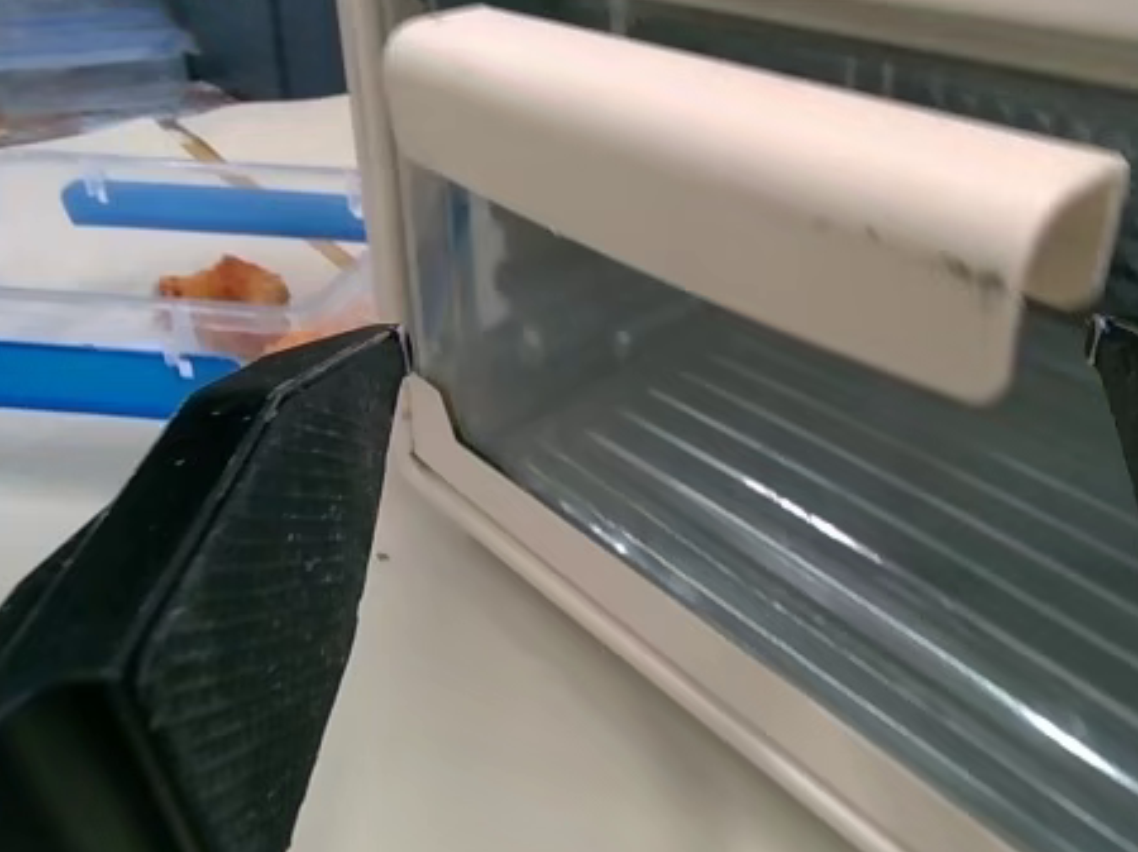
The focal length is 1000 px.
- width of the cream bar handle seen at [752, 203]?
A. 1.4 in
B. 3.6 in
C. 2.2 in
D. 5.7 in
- A
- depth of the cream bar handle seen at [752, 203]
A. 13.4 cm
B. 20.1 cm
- A
